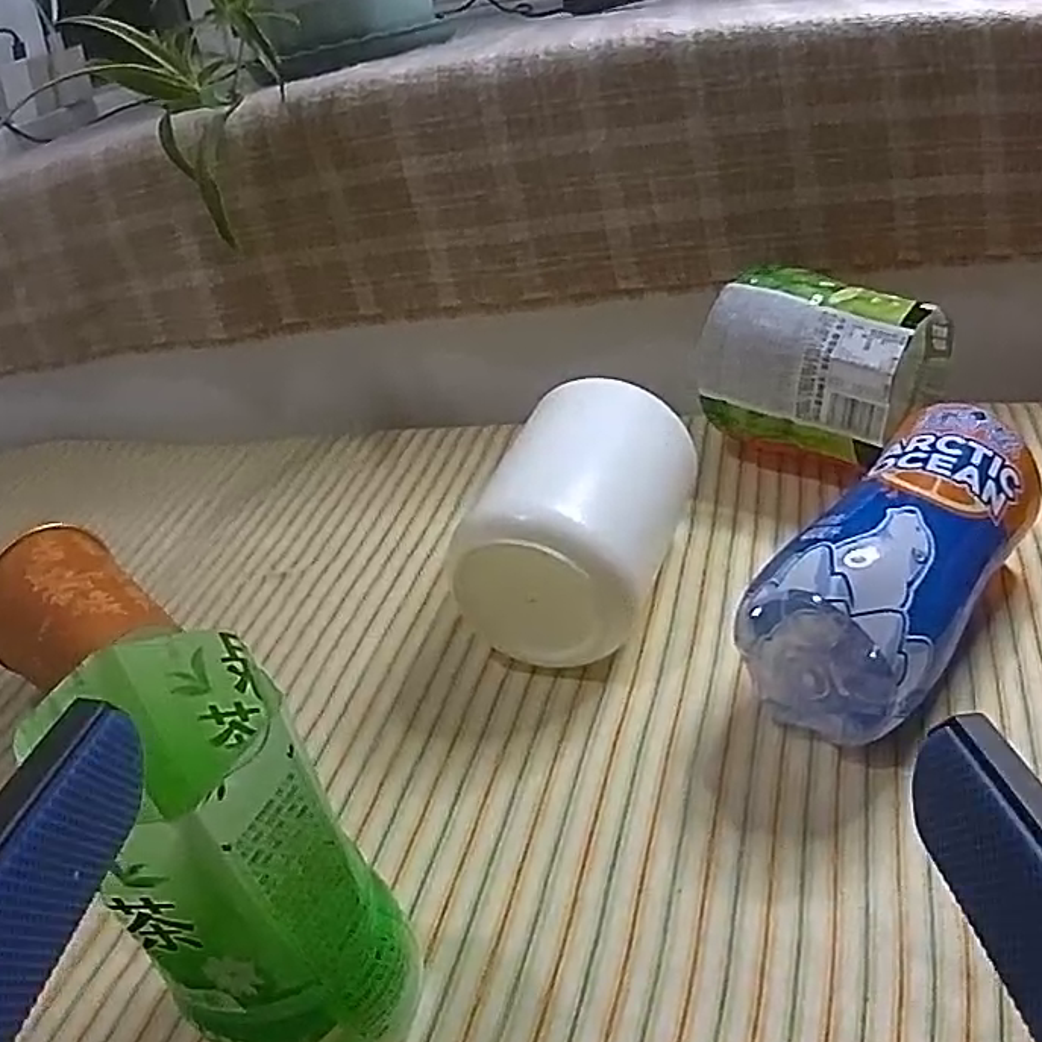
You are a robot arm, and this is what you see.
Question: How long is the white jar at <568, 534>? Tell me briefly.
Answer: Somewhere around 11.4cm.

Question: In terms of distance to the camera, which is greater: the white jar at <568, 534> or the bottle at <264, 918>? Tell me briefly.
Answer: Farther: the white jar

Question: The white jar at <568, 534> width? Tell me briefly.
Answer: Looks like 6.8cm.

